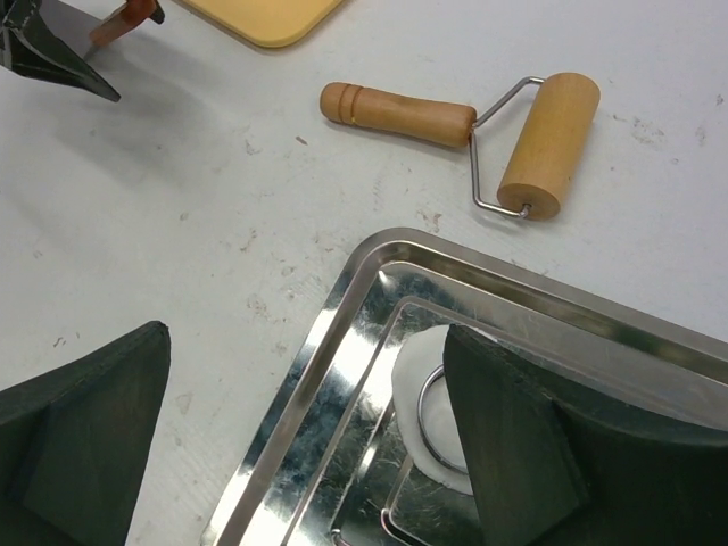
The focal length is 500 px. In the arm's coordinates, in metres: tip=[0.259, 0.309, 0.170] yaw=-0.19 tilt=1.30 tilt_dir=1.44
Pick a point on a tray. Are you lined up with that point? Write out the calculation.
Tray: pixel (328, 486)
Going straight down, the gripper lands at: (364, 412)
Offset right in the picture ≈ -0.024 m
Offset up in the picture ≈ -0.041 m
Picture right, in the arm's axes = (cos(yaw), sin(yaw)) = (cos(-0.19), sin(-0.19)) = (0.982, -0.189)
Picture up, in the arm's axes = (-sin(yaw), cos(yaw)) = (0.189, 0.982)
Move = offset right × picture right + offset up × picture up = -0.024 × (0.982, -0.189) + (-0.041) × (0.189, 0.982) = (-0.031, -0.036) m
Target = tip + move = (0.259, 0.309) + (-0.031, -0.036) = (0.228, 0.273) m
Length of the move = √((-0.031)² + (-0.036)²) = 0.048 m
Lined up (within 0.02 m)? 0.048 ≥ 0.02, so no
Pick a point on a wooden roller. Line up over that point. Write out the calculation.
Wooden roller: pixel (438, 122)
Going straight down, the gripper lands at: (364, 412)
Offset right in the picture ≈ 0.062 m
Offset up in the picture ≈ 0.189 m
Picture right, in the arm's axes = (cos(yaw), sin(yaw)) = (cos(-0.19), sin(-0.19)) = (0.982, -0.189)
Picture up, in the arm's axes = (-sin(yaw), cos(yaw)) = (0.189, 0.982)
Move = offset right × picture right + offset up × picture up = 0.062 × (0.982, -0.189) + 0.189 × (0.189, 0.982) = (0.097, 0.174) m
Target = tip + move = (0.259, 0.309) + (0.097, 0.174) = (0.356, 0.483) m
Length of the move = √(0.097² + 0.174²) = 0.199 m
Lined up already (within 0.02 m)? 0.199 ≥ 0.02, so no
